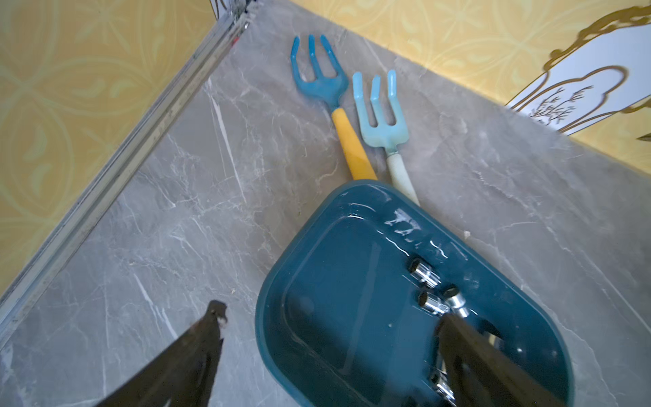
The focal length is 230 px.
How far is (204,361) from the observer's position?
0.09m

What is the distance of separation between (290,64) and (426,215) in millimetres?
255

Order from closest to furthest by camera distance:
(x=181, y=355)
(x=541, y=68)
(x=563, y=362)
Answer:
(x=181, y=355), (x=563, y=362), (x=541, y=68)

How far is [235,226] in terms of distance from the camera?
237mm

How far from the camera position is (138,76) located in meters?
0.27

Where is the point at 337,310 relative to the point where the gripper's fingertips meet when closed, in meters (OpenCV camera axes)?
(0.011, 0.056, 0.133)

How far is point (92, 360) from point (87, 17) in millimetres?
282

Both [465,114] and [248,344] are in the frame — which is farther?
[465,114]

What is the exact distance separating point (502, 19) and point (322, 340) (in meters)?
0.43

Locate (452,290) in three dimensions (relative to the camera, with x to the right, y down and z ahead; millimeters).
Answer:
(135, 93, 243)

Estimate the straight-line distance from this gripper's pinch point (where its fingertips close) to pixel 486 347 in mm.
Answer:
56

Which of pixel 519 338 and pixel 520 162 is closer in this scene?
pixel 519 338

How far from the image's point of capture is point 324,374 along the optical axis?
206 millimetres

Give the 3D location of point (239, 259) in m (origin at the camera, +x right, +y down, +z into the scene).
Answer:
(-0.088, 0.058, 0.229)

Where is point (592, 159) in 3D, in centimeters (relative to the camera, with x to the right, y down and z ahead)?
(41.7, -5.5, 35.6)

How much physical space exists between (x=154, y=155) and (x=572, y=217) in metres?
0.54

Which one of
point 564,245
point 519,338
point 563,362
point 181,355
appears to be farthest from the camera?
point 564,245

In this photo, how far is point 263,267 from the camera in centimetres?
23.0

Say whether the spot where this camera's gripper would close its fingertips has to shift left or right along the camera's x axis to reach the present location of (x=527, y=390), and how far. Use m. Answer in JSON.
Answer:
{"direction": "right", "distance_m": 0.052}

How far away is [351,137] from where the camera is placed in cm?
27.1

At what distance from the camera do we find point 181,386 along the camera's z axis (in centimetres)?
7.6

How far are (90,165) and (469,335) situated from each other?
1.225 feet

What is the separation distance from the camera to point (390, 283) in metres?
0.25

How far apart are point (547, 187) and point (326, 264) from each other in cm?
33.4

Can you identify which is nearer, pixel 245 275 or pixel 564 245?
pixel 245 275

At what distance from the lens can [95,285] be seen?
20.3cm

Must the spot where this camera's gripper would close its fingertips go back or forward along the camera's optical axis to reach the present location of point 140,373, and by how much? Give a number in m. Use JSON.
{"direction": "back", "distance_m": 0.029}
